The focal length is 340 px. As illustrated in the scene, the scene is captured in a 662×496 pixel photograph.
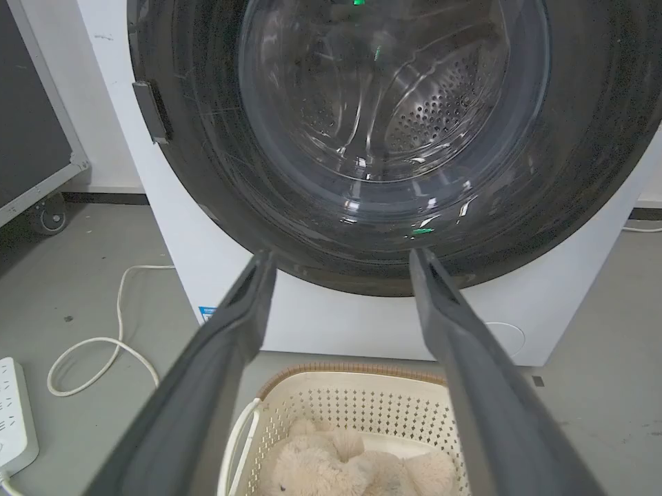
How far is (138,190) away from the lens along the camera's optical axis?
1.115m

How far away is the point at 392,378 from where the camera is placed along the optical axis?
0.447 meters

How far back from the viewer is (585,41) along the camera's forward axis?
259 millimetres

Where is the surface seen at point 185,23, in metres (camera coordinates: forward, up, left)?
(0.305, 0.205, 0.133)

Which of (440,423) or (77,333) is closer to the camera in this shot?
(440,423)

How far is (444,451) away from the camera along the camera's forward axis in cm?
46.8

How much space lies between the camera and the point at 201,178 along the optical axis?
15.26 inches

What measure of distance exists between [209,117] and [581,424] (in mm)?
698

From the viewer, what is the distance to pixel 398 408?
475 millimetres

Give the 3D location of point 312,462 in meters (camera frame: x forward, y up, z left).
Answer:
(0.381, -0.241, 0.021)

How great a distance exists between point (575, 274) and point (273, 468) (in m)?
0.458

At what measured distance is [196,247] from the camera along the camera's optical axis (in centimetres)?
49.1

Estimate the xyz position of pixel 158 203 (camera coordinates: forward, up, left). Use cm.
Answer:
(45.0, 5.8, 22.5)

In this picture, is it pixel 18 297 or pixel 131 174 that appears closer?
pixel 18 297

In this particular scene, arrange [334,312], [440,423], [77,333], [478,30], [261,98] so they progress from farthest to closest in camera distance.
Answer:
[77,333]
[334,312]
[440,423]
[261,98]
[478,30]

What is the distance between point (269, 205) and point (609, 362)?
0.680 m

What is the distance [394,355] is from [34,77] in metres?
1.126

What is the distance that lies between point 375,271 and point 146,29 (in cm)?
33.4

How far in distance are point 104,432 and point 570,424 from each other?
75.6cm

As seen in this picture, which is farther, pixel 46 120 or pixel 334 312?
pixel 46 120

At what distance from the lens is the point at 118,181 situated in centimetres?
111.1

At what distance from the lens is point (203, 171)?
38.3 centimetres

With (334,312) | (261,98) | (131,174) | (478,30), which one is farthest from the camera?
(131,174)
